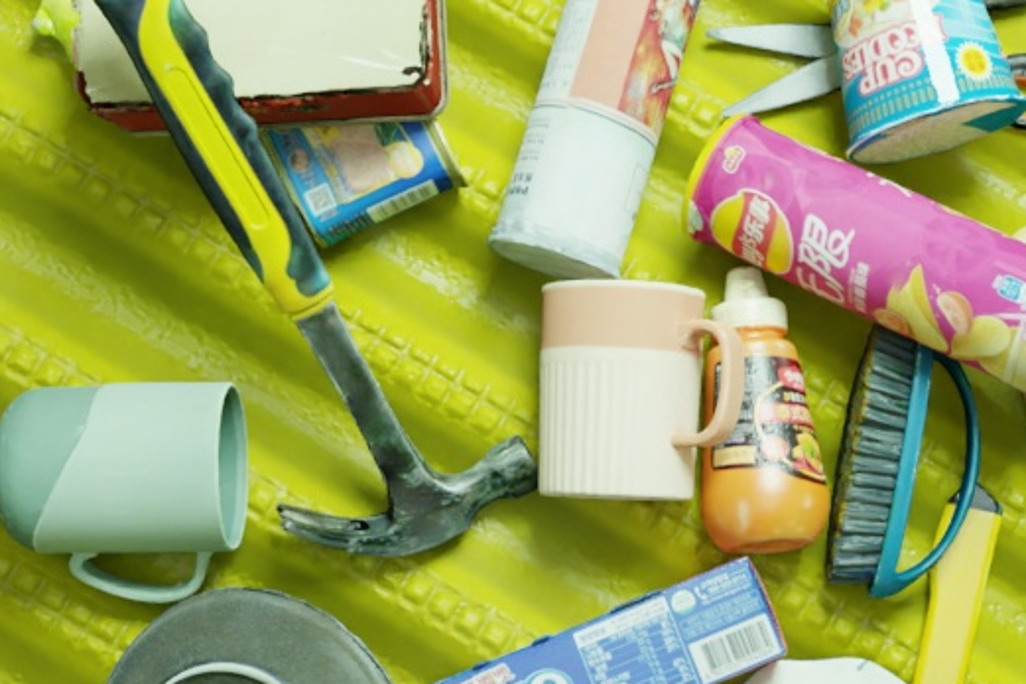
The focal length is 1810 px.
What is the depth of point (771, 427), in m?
0.903
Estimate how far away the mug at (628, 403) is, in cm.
90.8
